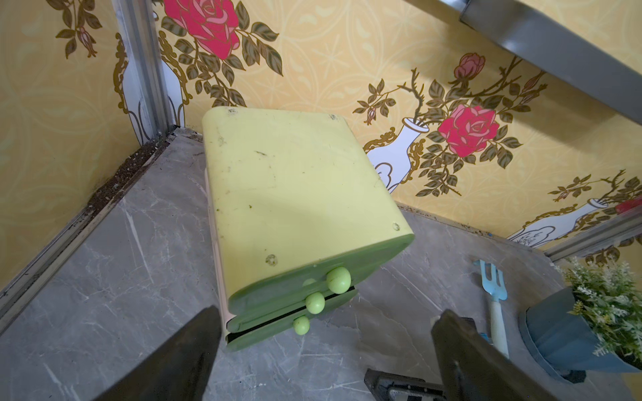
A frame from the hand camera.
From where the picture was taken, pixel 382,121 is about four hundred eighty-six millimetres away.
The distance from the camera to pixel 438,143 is five hundred ten millimetres.
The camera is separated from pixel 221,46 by four hundred thirteen millimetres.
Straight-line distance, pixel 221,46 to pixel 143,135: two hundred sixty-three millimetres.
